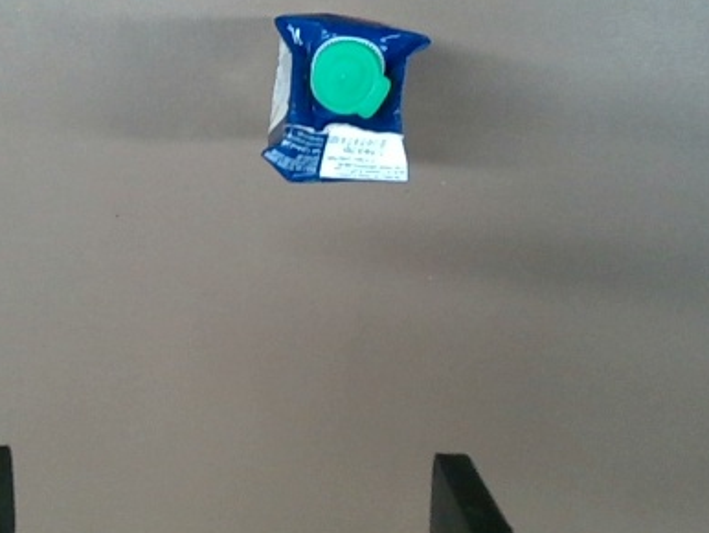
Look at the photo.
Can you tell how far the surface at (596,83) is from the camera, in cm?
50.8 centimetres

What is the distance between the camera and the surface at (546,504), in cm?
61.9 centimetres

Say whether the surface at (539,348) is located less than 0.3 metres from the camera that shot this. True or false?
false

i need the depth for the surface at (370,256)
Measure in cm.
53.8 centimetres

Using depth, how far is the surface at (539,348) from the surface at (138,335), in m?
0.310 metres

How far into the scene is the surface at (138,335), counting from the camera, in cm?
54.6 centimetres

